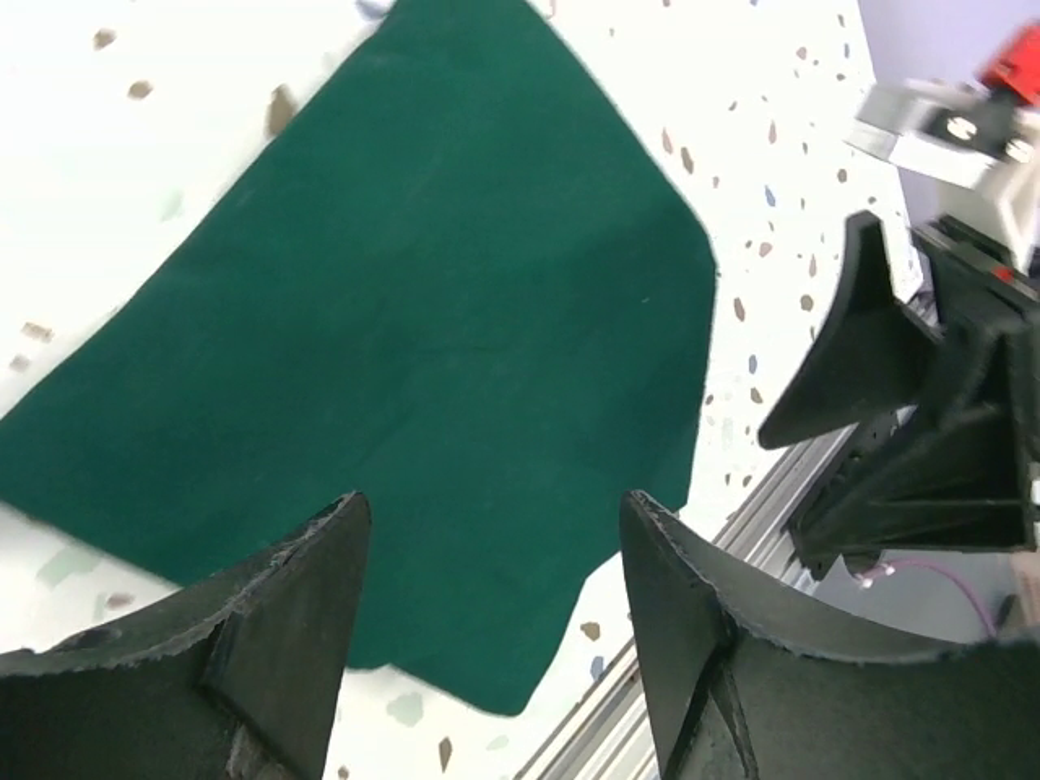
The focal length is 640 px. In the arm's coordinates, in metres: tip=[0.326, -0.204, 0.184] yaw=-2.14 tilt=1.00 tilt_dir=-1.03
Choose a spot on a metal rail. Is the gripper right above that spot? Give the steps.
Metal rail: at (602, 743)
Going straight down, the gripper lands at: (334, 460)
Error right in the image ≈ 0.199 m
Error up in the image ≈ -0.199 m
Image right, in the arm's axes = (cos(yaw), sin(yaw)) = (cos(-2.14), sin(-2.14)) = (-0.539, -0.842)
Image up, in the arm's axes = (-sin(yaw), cos(yaw)) = (0.842, -0.539)
Move = error right × image right + error up × image up = 0.199 × (-0.539, -0.842) + (-0.199) × (0.842, -0.539) = (-0.275, -0.060) m
Target = tip + move = (0.326, -0.204) + (-0.275, -0.060) = (0.051, -0.264) m
Distance to move = √((-0.275)² + (-0.060)²) = 0.281 m
Lined up (within 0.02 m)? 0.281 ≥ 0.02, so no
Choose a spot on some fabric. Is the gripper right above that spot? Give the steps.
Fabric: at (439, 309)
Going straight down, the gripper lands at: (334, 460)
Error right in the image ≈ 0.042 m
Error up in the image ≈ 0.062 m
Image right, in the arm's axes = (cos(yaw), sin(yaw)) = (cos(-2.14), sin(-2.14)) = (-0.539, -0.842)
Image up, in the arm's axes = (-sin(yaw), cos(yaw)) = (0.842, -0.539)
Move = error right × image right + error up × image up = 0.042 × (-0.539, -0.842) + 0.062 × (0.842, -0.539) = (0.030, -0.069) m
Target = tip + move = (0.326, -0.204) + (0.030, -0.069) = (0.356, -0.273) m
Distance to move = √(0.030² + (-0.069)²) = 0.075 m
Lined up (within 0.02 m)? 0.075 ≥ 0.02, so no
